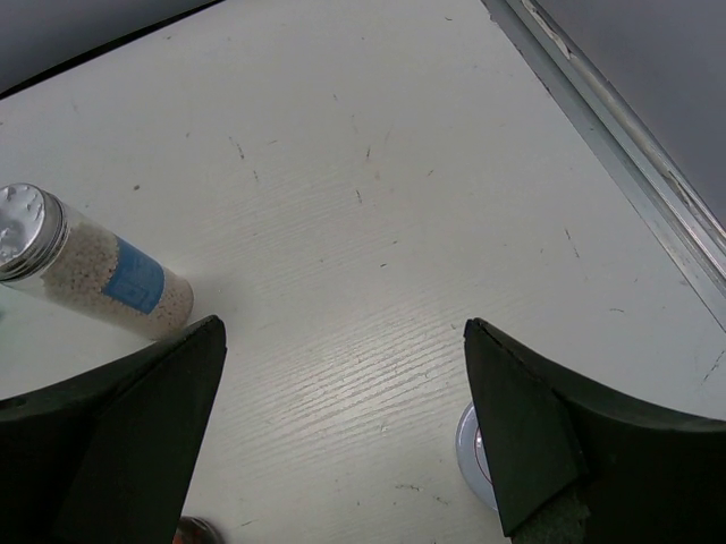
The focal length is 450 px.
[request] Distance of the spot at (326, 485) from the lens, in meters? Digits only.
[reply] 0.301
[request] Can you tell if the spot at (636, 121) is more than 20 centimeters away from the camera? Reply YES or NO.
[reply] YES
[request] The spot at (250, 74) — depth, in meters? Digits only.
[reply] 0.465
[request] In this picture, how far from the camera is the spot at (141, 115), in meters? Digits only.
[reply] 0.476
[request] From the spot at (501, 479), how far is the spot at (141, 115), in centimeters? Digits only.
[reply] 51.1
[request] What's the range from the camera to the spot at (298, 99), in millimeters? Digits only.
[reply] 438
